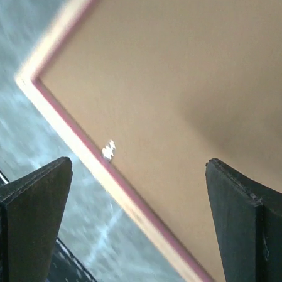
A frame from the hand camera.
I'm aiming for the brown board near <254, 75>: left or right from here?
Hmm, right.
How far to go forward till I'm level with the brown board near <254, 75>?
Approx. 8.4 cm.
